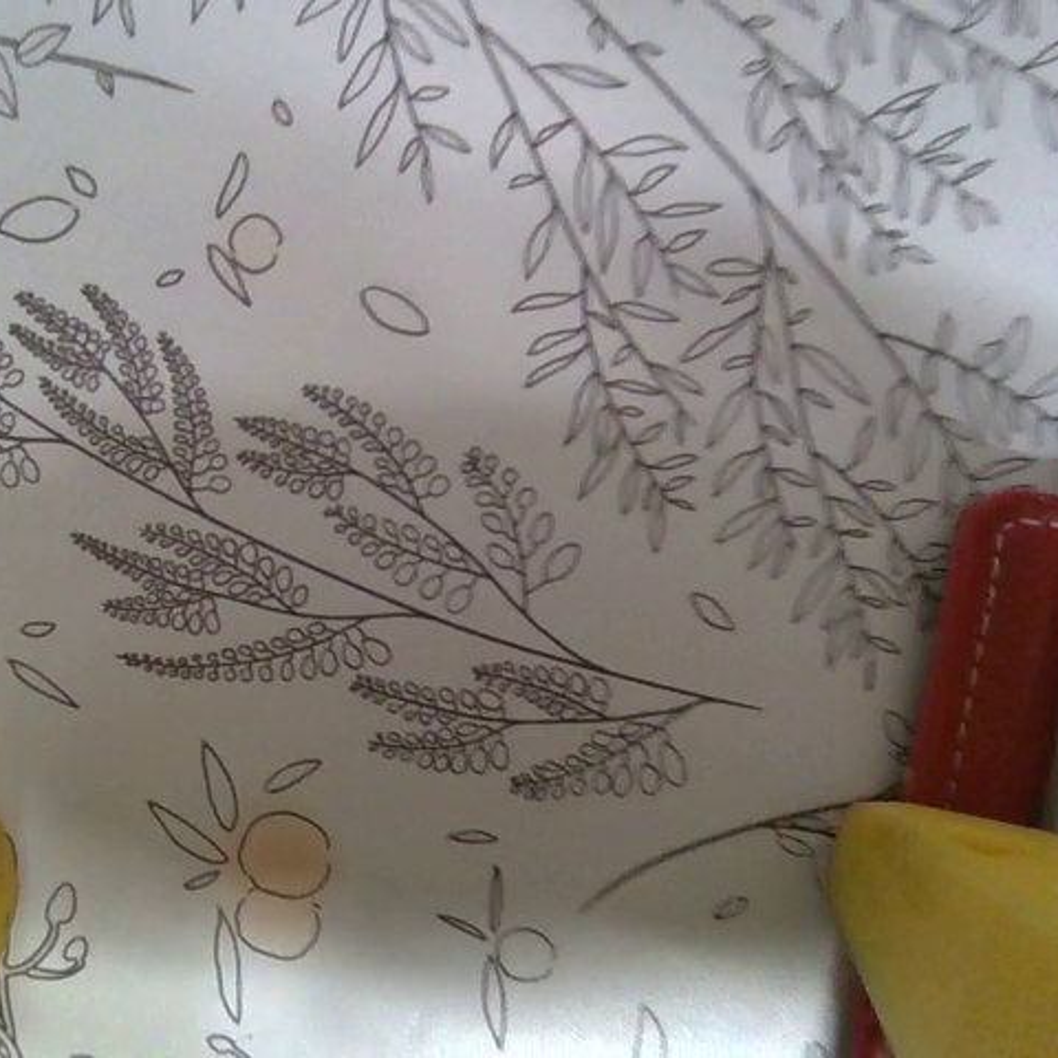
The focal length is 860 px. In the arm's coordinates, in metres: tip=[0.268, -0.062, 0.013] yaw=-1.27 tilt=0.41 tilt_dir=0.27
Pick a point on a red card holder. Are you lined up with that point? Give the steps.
Red card holder: at (997, 662)
Spot straight below the gripper: (435, 834)
Gap right in the picture ~ 0.059 m
Gap up in the picture ~ 0.019 m
Picture right, in the arm's axes = (cos(yaw), sin(yaw)) = (cos(-1.27), sin(-1.27)) = (0.296, -0.955)
Picture up, in the arm's axes = (-sin(yaw), cos(yaw)) = (0.955, 0.296)
Move = gap right * picture right + gap up * picture up = 0.059 * (0.296, -0.955) + 0.019 * (0.955, 0.296) = (0.036, -0.051) m
Target = tip + move = (0.268, -0.062) + (0.036, -0.051) = (0.304, -0.113) m
Distance to move = sqrt(0.036**2 + (-0.051)**2) = 0.062 m
Lined up (within 0.02 m)? 0.062 >= 0.02, so no
